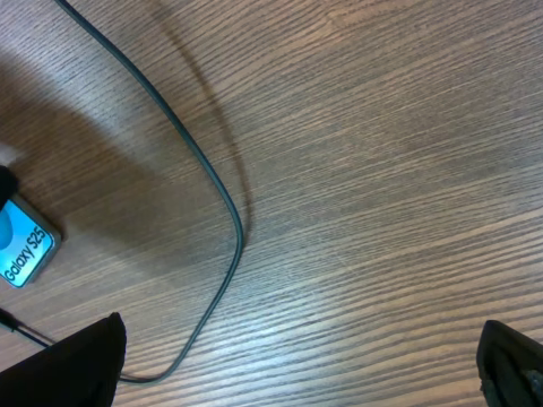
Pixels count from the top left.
Please identify which of pixel (x=177, y=223) and pixel (x=143, y=370) is nearest the camera. Answer in a sentence.
Answer: Pixel (x=177, y=223) is in front.
Taking 400 mm as the threshold, is pixel (x=276, y=190) beyond it from the camera? Return a boolean.
Answer: false
Report the depth value at pixel (x=503, y=97). (in millimetres) Tell me briefly.
Answer: Somewhere near 166 mm.
Which of the two, pixel (x=438, y=182) or pixel (x=16, y=109), is further from the camera? Answer in a sentence.
Answer: It's pixel (x=16, y=109).
